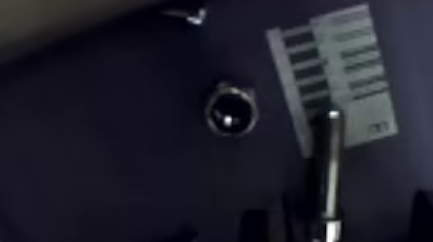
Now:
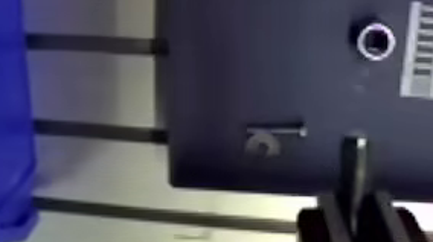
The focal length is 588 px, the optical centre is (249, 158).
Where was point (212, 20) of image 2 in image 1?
[34, 154]
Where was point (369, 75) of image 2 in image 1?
[248, 149]
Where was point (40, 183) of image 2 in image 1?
out of view
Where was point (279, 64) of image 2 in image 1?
[133, 176]
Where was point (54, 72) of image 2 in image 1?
out of view
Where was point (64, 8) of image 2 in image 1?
out of view
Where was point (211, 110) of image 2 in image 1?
out of view
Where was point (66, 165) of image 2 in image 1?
out of view
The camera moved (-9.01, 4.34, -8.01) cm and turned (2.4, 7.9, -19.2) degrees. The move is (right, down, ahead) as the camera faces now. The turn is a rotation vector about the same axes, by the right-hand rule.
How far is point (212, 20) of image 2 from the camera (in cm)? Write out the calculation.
Same point in image 1: (34, 154)
Lens distortion: too large to triangulate
Depth by eye ≈ 28.4 cm
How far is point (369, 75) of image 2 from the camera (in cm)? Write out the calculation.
Same point in image 1: (248, 149)
Lens distortion: small
Without the rotation = (248, 149) rotated by (-2.4, -7.9, 19.2) degrees = (167, 160)
Disparity in x = 167 − 369 = -202 px
Pixels from centre = 167 − 249 = -82 px
Depth = (focal length × move right − pixels from centre × move ahead) / disparity = (588 × (-9.01) − (-82) × (-8.01)) / (-202) = (-5297.88 − 656.82) / (-202) = -5954.7 / (-202) = 29.5 cm
